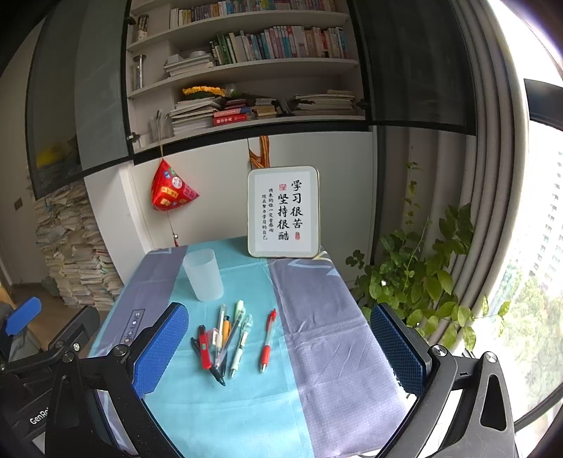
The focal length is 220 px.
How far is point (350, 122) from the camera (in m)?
0.77
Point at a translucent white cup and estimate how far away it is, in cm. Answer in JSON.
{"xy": [210, 279], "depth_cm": 42.4}
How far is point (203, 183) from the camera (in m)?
0.80
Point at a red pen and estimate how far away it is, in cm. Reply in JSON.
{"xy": [264, 358], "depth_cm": 30.1}
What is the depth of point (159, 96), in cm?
67.6
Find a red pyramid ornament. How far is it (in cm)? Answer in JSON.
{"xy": [171, 191], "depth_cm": 68.9}
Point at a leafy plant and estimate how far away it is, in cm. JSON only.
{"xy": [415, 285], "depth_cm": 56.0}
